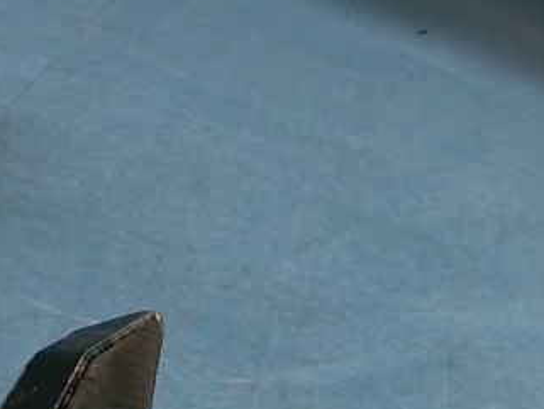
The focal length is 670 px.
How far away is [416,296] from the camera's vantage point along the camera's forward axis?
0.194m

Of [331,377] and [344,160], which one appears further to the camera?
[344,160]

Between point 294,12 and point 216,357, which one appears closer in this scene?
point 216,357

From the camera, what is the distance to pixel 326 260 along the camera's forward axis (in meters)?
0.195

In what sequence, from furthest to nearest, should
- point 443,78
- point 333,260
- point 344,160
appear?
point 443,78
point 344,160
point 333,260

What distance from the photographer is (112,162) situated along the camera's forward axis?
0.198 meters

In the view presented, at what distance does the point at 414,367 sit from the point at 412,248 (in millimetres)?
48

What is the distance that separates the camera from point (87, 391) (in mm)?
76

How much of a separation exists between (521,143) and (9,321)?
220mm

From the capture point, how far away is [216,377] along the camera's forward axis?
0.504ft

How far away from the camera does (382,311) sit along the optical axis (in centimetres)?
18.5

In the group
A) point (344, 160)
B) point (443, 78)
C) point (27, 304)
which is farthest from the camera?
point (443, 78)

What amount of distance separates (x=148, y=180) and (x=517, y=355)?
11.9cm

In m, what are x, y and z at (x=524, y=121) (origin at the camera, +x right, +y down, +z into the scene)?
(0.115, -0.037, 0.301)

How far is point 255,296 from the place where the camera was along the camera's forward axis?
0.578 feet

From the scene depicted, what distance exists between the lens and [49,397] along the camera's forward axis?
0.238ft

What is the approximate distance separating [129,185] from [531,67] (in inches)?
9.65

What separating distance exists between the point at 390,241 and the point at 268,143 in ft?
0.176

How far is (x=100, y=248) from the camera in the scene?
0.567 ft

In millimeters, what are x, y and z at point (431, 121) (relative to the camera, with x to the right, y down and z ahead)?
(65, -33, 274)

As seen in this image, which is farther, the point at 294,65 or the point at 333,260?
the point at 294,65

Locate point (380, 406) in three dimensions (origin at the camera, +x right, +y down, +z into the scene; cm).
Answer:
(2.7, 5.0, 16.0)

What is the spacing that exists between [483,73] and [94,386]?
288 mm
